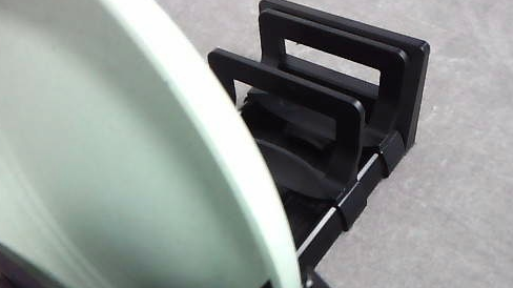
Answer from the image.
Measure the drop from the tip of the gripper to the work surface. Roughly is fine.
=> about 12 centimeters
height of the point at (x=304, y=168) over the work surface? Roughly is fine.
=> about 2 centimeters
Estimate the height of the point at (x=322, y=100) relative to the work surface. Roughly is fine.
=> about 7 centimeters
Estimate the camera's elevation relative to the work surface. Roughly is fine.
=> about 24 centimeters
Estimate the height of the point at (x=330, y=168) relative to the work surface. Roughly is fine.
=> about 3 centimeters
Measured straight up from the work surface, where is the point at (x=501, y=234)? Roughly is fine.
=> about 0 centimeters
